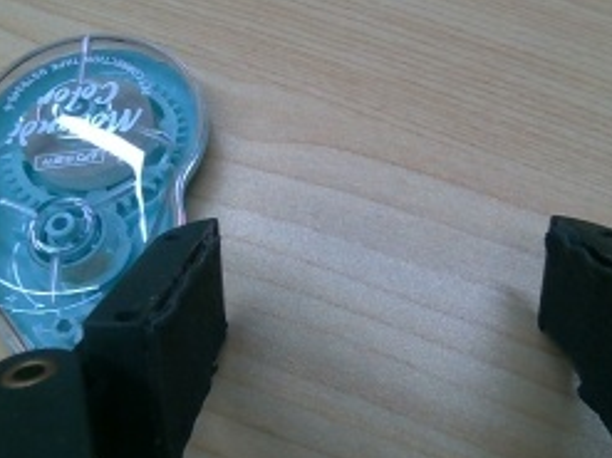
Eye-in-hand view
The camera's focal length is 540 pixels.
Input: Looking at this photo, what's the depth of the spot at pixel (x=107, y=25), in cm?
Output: 15.4 centimeters
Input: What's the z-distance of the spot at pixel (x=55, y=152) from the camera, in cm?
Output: 11.6 centimeters
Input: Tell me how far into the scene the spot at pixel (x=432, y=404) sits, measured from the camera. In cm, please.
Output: 10.2 centimeters
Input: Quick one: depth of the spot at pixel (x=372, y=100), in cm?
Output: 13.7 centimeters
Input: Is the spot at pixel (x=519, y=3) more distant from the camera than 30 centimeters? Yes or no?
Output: no
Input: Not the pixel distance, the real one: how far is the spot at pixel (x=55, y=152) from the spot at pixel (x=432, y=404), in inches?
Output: 3.6 inches
